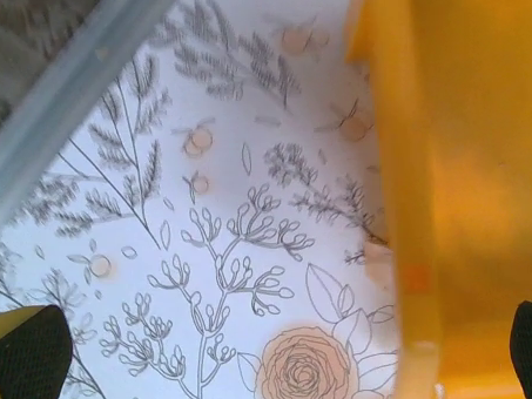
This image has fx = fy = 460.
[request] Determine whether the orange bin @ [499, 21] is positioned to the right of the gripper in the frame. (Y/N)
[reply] Y
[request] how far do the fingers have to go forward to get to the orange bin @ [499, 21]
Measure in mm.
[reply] 138
